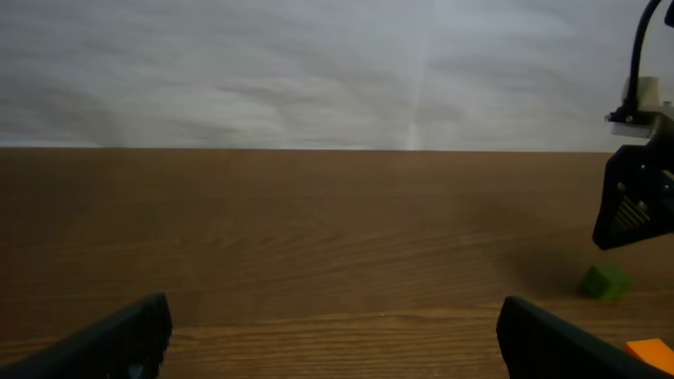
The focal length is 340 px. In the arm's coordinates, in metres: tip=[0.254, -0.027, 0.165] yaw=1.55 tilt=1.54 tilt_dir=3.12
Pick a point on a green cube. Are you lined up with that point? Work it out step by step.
Green cube: at (608, 281)
Where the gripper would land, going straight down: below the picture
Gap right in the picture ≈ 0.290 m
Gap up in the picture ≈ 0.199 m
Picture right, in the arm's axes = (cos(yaw), sin(yaw)) = (cos(1.55), sin(1.55)) = (0.021, 1.000)
Picture up, in the arm's axes = (-sin(yaw), cos(yaw)) = (-1.000, 0.021)
Move = gap right · picture right + gap up · picture up = 0.290 · (0.021, 1.000) + 0.199 · (-1.000, 0.021) = (-0.193, 0.294) m
Target = tip + move = (0.254, -0.027) + (-0.193, 0.294) = (0.061, 0.267) m
Length of the move = √((-0.193)² + 0.294²) = 0.352 m
Lined up (within 0.02 m)? 0.352 ≥ 0.02, so no
